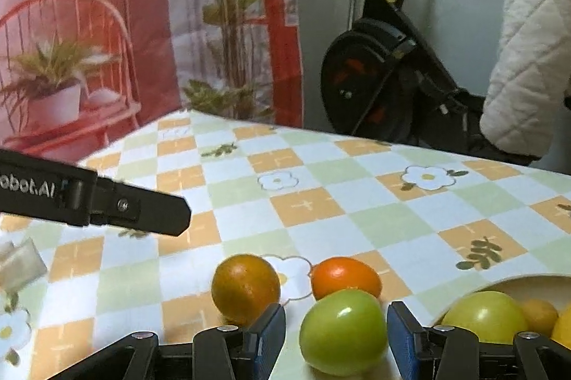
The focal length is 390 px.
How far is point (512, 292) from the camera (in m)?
0.221
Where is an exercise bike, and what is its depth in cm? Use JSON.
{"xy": [387, 89], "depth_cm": 119.6}
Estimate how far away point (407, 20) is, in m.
1.070
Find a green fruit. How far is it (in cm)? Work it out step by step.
Pixel: (343, 341)
Opposite edges: (337, 291), (348, 375)
Span in the image = sqrt((348 - 337)**2 + (375 - 291)**2) = 85 px
Actual span ~ 4.3 cm
Distance = focal length * actual span / span in the image = 390 * 4.3 / 85 = 19.7 cm
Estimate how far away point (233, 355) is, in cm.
9.8
